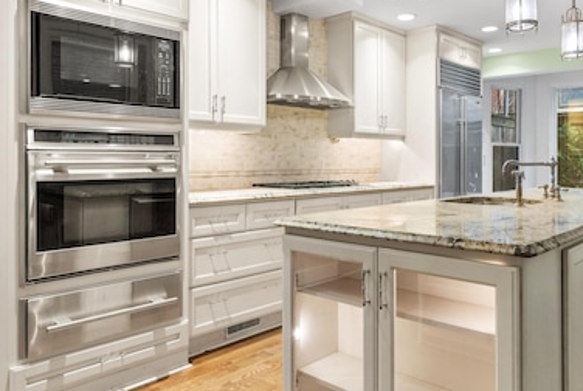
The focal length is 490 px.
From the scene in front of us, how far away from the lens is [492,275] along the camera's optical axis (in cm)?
132

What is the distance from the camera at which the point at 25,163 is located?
2339 millimetres

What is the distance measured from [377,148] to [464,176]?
1005 millimetres

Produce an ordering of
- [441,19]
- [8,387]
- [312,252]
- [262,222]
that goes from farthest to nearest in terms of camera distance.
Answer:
[441,19]
[262,222]
[8,387]
[312,252]

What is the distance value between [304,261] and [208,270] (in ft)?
4.25

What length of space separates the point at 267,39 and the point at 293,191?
1457 millimetres

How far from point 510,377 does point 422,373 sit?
0.51m

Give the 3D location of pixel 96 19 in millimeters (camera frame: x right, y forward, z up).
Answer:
(-948, 2498, 872)

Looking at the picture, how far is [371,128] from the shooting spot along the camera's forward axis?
4.70 meters

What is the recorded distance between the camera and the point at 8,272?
7.61ft

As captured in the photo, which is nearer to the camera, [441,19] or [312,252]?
[312,252]

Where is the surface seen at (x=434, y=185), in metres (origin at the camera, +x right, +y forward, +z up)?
(1.47, 4.85, 0.10)

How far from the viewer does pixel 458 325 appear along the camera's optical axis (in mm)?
1505

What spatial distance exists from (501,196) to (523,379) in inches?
67.0

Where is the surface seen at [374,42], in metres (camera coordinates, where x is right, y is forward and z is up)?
(0.82, 4.70, 1.50)

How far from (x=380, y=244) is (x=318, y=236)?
0.29 meters

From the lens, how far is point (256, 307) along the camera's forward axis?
336 centimetres

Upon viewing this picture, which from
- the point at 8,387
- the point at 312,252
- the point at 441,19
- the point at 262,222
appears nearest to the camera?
the point at 312,252

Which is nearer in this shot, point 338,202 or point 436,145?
point 338,202

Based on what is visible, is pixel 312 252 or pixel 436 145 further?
pixel 436 145

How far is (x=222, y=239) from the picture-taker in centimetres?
313

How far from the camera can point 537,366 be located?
53.6 inches

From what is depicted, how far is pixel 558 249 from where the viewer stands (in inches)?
58.4
